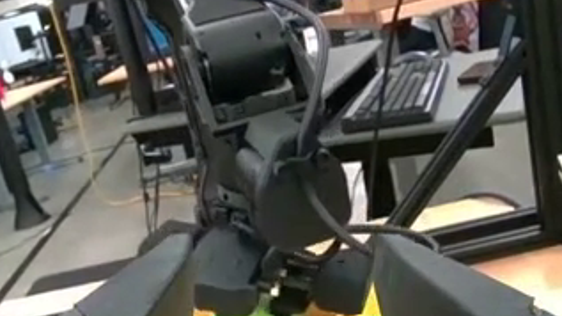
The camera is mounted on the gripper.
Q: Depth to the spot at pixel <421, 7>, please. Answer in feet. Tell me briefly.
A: It's roughly 7.2ft from the lens.
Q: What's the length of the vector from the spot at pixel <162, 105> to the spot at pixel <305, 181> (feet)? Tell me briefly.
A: That's roughly 3.1ft.
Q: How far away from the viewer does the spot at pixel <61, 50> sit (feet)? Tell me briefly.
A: Looks like 16.6ft.
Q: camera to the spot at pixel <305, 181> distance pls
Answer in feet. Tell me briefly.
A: The spot at pixel <305, 181> sits about 1.2ft away.
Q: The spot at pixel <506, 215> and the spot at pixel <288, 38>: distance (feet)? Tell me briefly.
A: approx 1.4ft
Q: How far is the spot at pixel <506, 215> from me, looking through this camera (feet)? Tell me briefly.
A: Estimated at 2.4ft.
